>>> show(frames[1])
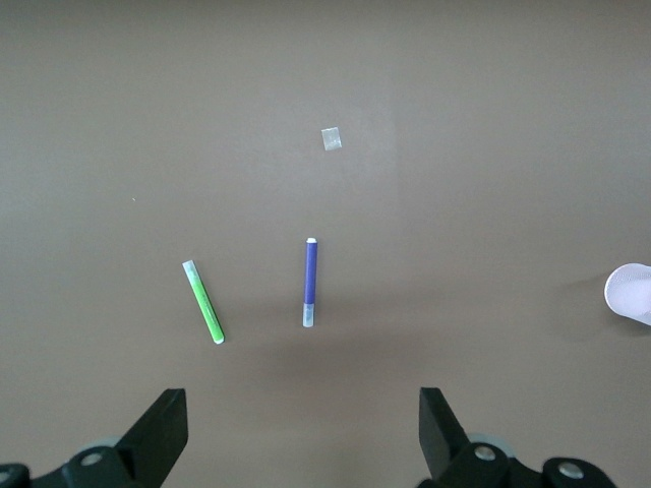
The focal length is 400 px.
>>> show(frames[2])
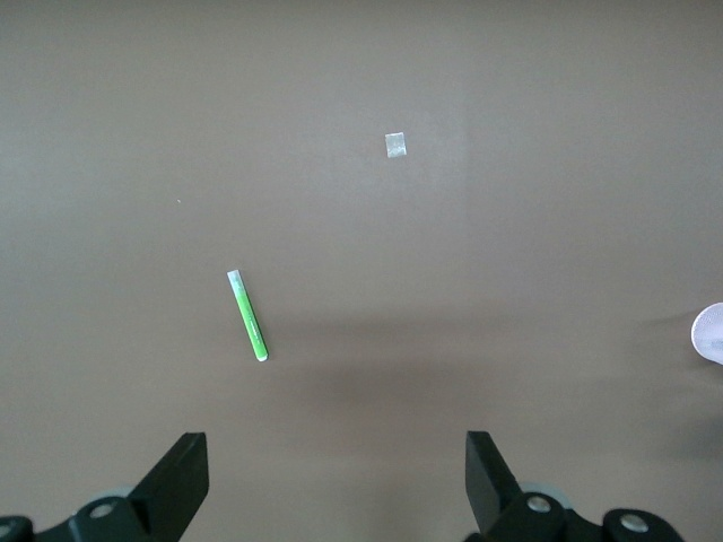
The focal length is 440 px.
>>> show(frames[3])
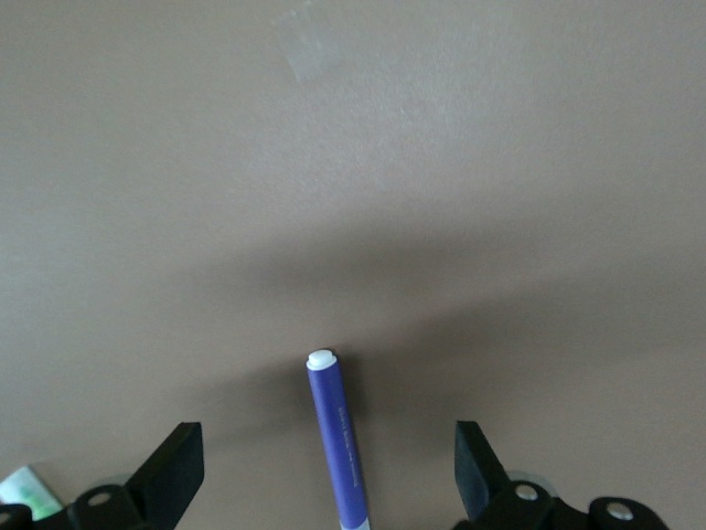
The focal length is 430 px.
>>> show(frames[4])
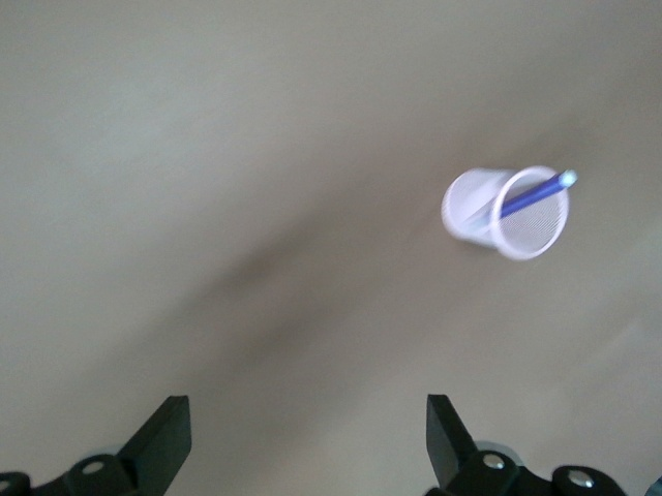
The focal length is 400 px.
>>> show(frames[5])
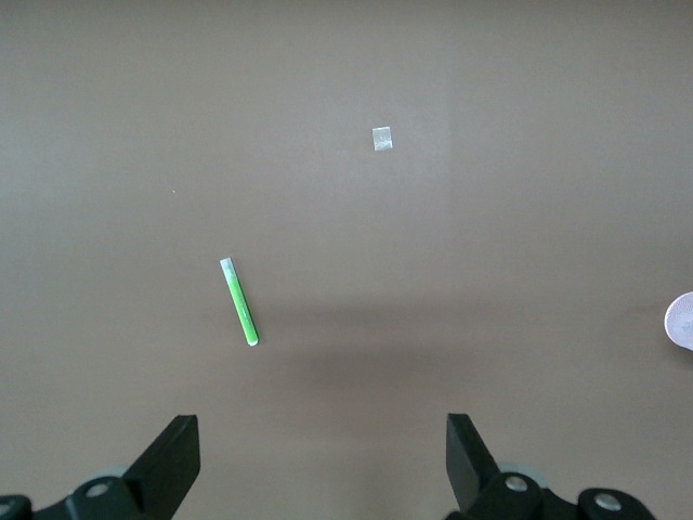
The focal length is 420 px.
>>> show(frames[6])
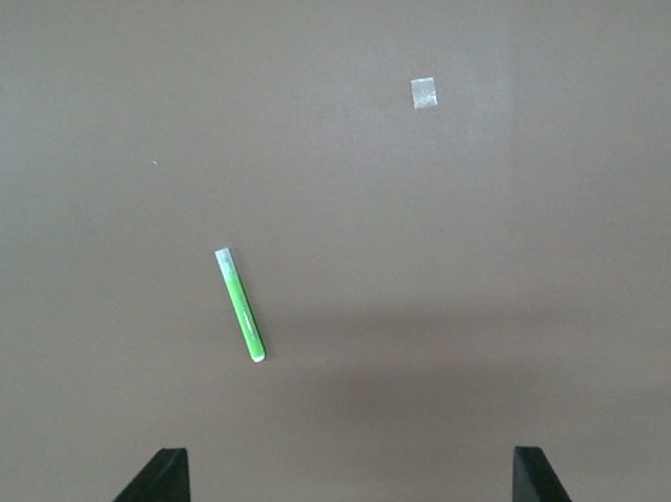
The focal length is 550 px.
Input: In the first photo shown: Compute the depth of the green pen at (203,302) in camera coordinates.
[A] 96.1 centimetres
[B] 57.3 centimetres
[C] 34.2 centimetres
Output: B
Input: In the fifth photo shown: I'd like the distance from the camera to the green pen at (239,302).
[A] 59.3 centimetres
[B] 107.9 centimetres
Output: A
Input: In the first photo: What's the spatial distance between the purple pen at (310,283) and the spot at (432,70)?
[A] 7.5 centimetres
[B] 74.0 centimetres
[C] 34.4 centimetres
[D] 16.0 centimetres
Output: C
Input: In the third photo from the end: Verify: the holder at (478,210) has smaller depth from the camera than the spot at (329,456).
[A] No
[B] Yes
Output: B
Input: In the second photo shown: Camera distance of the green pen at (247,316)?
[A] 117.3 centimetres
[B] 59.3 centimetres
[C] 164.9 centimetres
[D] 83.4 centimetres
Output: B
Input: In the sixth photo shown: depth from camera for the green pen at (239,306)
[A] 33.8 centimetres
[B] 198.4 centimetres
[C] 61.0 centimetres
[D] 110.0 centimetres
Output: C
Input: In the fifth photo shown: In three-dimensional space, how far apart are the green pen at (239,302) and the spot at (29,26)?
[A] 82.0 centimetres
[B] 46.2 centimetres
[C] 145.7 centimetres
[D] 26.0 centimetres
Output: B
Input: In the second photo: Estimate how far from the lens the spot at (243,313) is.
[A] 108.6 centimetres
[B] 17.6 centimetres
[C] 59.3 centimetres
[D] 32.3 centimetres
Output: C
